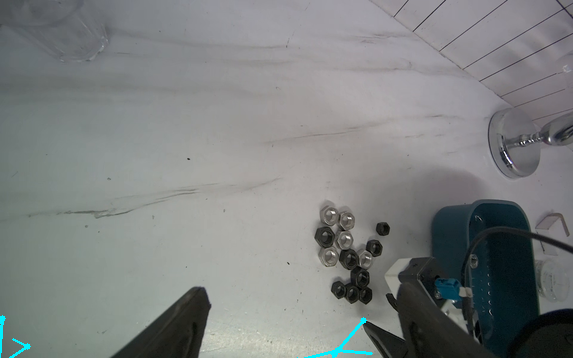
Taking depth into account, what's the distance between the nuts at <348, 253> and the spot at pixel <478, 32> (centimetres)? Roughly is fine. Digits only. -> 44
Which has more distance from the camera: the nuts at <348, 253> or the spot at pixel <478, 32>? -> spot at pixel <478, 32>
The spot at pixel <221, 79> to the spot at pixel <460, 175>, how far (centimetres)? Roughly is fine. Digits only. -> 45
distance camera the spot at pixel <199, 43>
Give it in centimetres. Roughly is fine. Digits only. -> 25
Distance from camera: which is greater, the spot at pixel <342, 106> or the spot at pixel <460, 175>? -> spot at pixel <460, 175>
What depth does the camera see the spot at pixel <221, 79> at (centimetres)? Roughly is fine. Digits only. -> 26
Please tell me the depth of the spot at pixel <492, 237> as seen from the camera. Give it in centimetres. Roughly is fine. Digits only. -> 37
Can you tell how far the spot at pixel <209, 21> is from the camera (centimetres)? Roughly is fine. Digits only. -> 26
